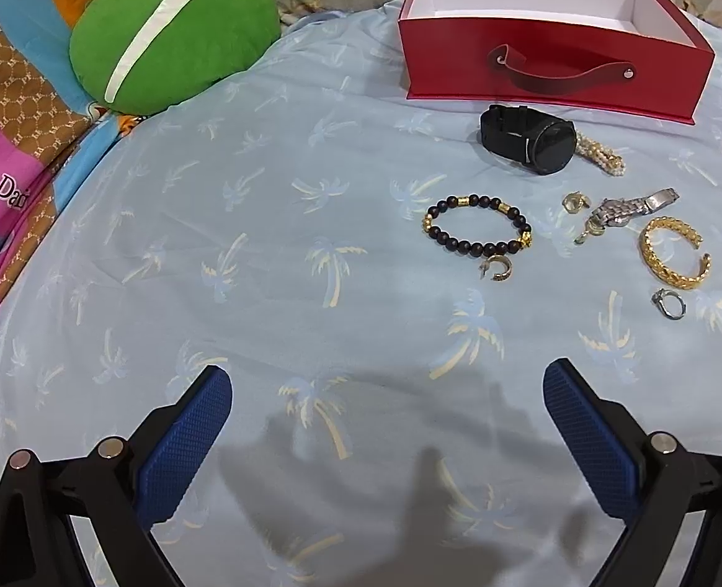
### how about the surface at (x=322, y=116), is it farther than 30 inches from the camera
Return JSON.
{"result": false}

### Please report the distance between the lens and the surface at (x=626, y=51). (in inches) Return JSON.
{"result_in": 9.0}

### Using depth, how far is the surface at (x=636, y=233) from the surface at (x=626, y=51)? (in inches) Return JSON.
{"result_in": 7.2}

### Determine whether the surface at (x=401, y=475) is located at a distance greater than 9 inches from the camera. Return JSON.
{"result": false}

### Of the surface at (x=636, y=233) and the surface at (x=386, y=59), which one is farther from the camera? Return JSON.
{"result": "surface at (x=386, y=59)"}

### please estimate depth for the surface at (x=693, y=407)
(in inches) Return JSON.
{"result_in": 5.7}

